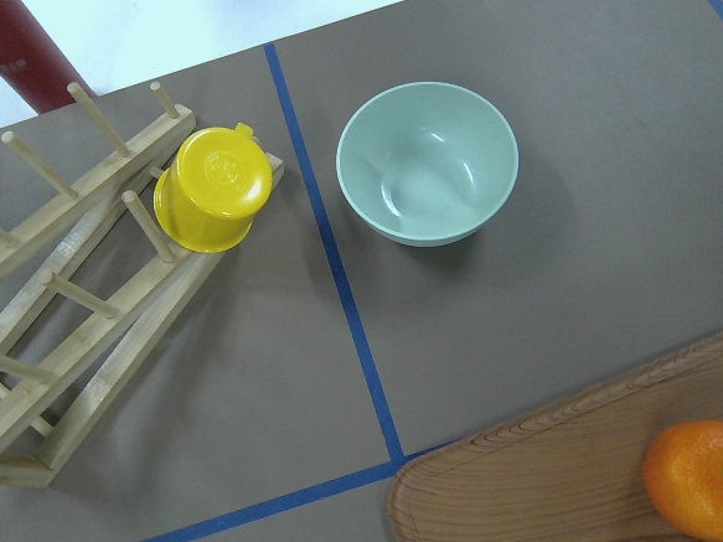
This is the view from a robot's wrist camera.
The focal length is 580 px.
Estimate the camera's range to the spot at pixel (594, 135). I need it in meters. 0.494 meters or so.
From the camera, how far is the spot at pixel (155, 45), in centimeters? Its depth is about 71.2 centimeters.
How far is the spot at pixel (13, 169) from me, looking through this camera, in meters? Close to 0.535 meters.
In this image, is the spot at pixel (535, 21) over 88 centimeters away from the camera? no
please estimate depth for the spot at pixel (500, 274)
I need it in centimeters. Maybe 45.7 centimeters.
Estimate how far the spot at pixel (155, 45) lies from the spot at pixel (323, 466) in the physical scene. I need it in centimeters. approx 56.5 centimeters
